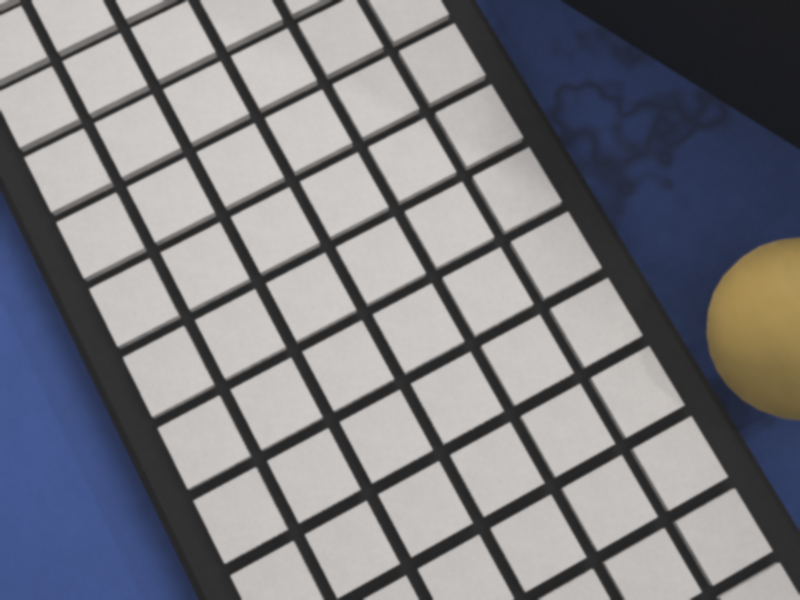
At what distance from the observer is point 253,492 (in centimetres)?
25.7

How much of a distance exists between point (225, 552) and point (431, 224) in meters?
0.091

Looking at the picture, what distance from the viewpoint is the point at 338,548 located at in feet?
0.835

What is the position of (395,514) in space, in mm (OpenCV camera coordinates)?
(-1, 49, 256)

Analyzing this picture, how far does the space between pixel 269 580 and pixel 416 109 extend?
4.68 inches

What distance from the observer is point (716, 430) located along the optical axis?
0.264m

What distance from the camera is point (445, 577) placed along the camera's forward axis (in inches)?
9.97

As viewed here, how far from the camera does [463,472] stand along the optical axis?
259mm

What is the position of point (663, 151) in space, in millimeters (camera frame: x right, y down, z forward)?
(69, -39, 295)

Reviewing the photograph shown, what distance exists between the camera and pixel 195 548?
257 millimetres

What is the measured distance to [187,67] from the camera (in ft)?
0.928

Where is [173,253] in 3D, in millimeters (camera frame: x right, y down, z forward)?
(-55, -11, 270)

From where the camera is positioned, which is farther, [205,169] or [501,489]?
[205,169]

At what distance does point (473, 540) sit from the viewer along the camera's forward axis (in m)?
0.255

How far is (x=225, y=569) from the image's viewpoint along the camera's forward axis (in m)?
0.256

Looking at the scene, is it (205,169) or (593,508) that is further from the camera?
(205,169)

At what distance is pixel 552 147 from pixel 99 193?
11.3 centimetres

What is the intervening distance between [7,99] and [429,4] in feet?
0.357

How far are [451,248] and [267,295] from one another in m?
0.046

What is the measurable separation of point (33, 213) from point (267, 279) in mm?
61
